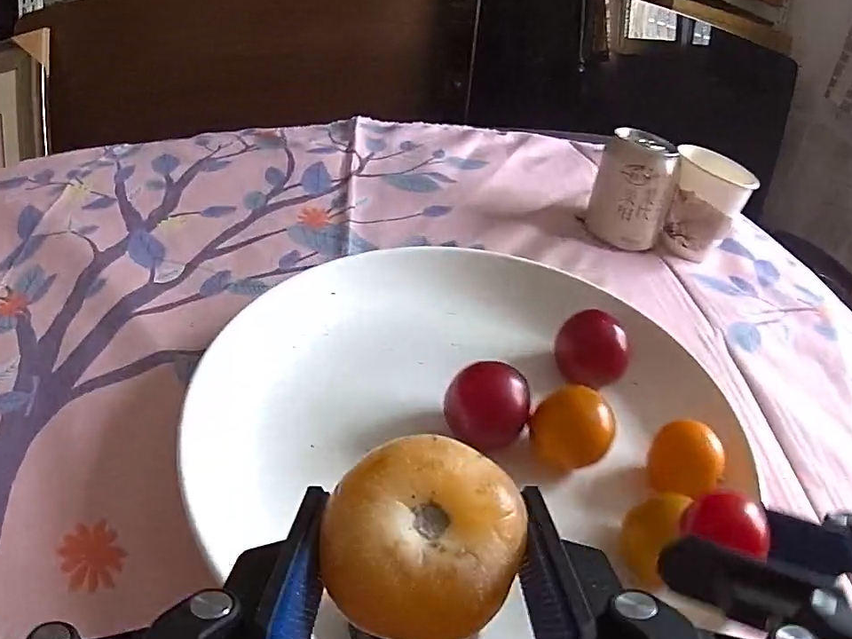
Imagine wiping the image blank with a sideways stroke beginning at the left border. Does the red tomato at [593, 347] vanish ahead of the centre point?
no
Sliding the camera sideways to get the red tomato at [593, 347] out of the shot quickest, which way should it move, left or right?
left
